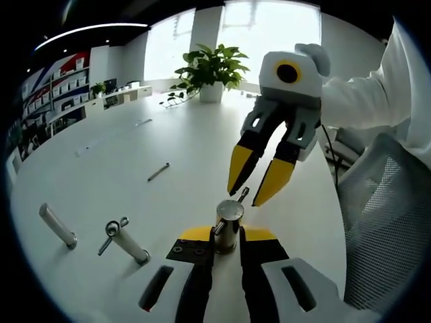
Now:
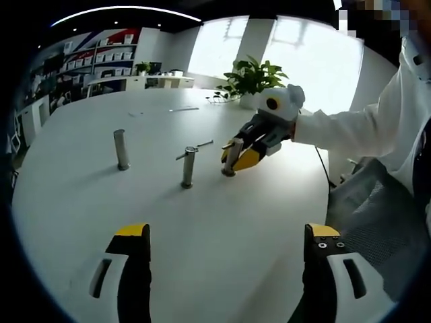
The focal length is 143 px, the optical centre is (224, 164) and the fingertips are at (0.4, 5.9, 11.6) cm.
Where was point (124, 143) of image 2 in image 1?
[55, 220]
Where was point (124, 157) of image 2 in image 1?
[65, 234]
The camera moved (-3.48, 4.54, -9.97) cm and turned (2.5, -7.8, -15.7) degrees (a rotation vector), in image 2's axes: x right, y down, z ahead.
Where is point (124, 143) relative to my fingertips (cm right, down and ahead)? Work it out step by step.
Same point in image 1: (55, 220)
Lens distortion: too large to triangulate
Depth by eye ≈ 18.1 cm
Right of the camera ≈ -15.6 cm
Down from the camera ≈ -3.3 cm
Offset = (right, down, depth) - fingertips = (-15.6, -3.3, 18.1) - (0.4, 5.9, 11.6) = (-16.0, -9.2, 6.5) cm
Between the fingers? no
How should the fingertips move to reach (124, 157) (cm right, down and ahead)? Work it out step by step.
Same point in image 1: (65, 234)
Lens distortion: too large to triangulate
Depth by eye ≈ 19.0 cm
Right of the camera ≈ -16.1 cm
Down from the camera ≈ -1.2 cm
Offset = (right, down, depth) - fingertips = (-16.1, -1.2, 19.0) - (0.4, 5.9, 11.6) = (-16.5, -7.1, 7.4) cm
Between the fingers? no
